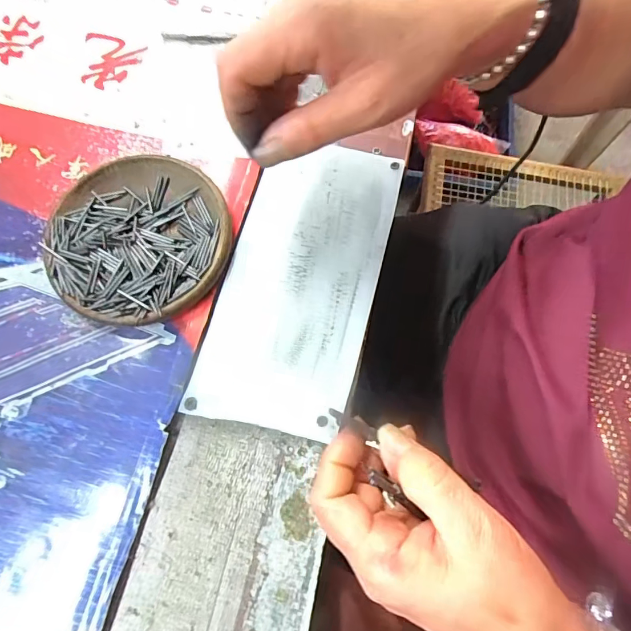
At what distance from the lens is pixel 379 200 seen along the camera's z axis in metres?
0.291

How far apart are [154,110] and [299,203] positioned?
133 mm

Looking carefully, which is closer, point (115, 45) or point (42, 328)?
point (42, 328)

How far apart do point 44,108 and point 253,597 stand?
355 mm

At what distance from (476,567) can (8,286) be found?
305 mm

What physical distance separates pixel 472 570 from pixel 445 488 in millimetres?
31

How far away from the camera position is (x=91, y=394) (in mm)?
257

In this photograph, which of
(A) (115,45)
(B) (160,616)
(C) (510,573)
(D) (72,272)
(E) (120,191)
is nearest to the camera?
(C) (510,573)

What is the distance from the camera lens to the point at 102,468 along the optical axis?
0.799 ft

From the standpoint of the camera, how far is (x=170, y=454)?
250mm

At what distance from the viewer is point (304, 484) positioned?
0.246 metres

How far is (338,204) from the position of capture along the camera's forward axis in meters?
0.293

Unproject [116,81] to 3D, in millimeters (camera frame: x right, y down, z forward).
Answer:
(-150, -177, 327)

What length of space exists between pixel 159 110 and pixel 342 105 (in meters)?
0.184

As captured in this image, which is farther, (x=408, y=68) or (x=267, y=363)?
(x=267, y=363)

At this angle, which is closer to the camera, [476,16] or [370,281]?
[476,16]

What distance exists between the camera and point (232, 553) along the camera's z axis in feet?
0.773

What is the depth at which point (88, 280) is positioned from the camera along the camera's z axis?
0.258 metres

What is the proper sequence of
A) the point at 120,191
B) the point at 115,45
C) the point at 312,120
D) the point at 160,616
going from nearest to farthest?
the point at 312,120
the point at 160,616
the point at 120,191
the point at 115,45

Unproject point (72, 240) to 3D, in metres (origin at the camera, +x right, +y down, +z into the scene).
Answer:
(-0.151, -0.047, 0.269)

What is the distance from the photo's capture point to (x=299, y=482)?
0.246 metres

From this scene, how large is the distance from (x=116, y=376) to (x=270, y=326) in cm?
9.7

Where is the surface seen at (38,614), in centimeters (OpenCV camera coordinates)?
(-14.1, 15.3, 22.1)
